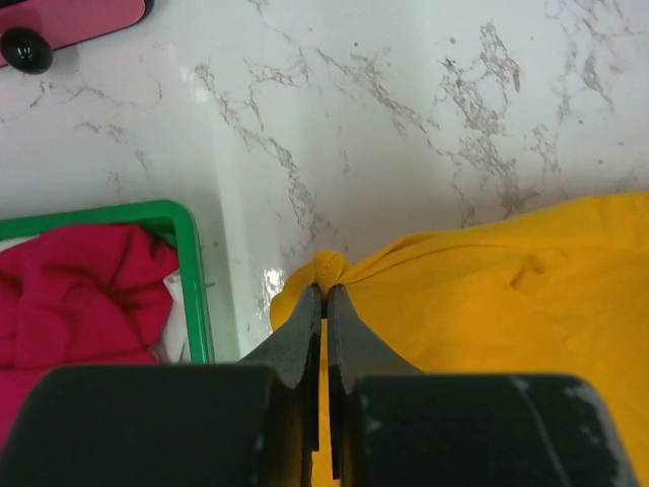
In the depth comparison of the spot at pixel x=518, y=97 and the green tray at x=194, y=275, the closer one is the green tray at x=194, y=275.
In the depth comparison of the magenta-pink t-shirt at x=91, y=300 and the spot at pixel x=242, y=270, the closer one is the magenta-pink t-shirt at x=91, y=300.
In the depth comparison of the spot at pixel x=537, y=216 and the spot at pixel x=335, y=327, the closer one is the spot at pixel x=335, y=327.
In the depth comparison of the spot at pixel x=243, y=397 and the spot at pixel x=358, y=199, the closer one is the spot at pixel x=243, y=397.
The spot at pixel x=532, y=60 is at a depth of 327 mm.
